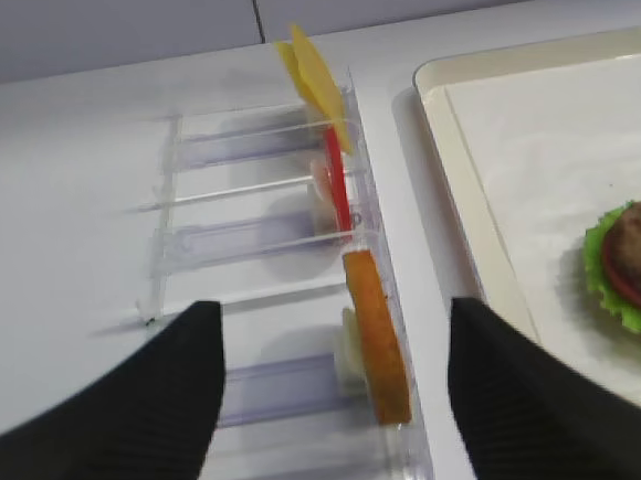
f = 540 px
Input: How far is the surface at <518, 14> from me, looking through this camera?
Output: Its depth is about 56.3 centimeters.
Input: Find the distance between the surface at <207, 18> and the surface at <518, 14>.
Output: Straight line: 33.0 centimeters.
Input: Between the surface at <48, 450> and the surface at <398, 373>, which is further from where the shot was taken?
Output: Probably the surface at <398, 373>.
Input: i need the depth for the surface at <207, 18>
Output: 56.6 centimeters.
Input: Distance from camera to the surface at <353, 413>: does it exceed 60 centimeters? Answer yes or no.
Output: no
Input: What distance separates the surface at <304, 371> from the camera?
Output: Approximately 36.7 centimeters.
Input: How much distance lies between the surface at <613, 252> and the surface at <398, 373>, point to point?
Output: It comes to 17.6 centimeters.
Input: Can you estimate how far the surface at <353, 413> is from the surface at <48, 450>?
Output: That's roughly 29.9 centimeters.
